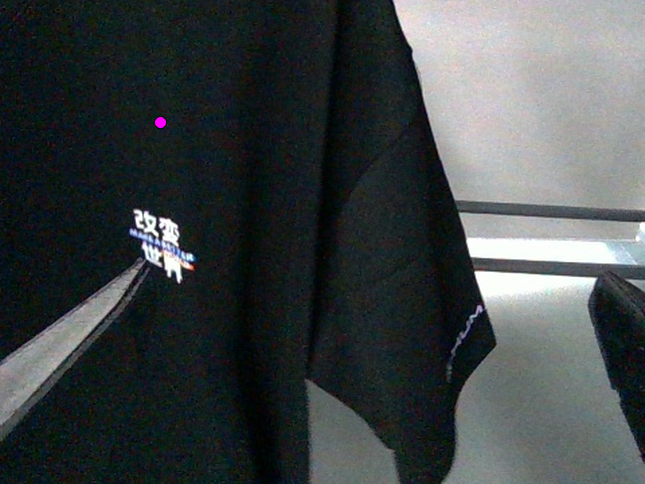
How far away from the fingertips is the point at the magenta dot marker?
19.1 cm
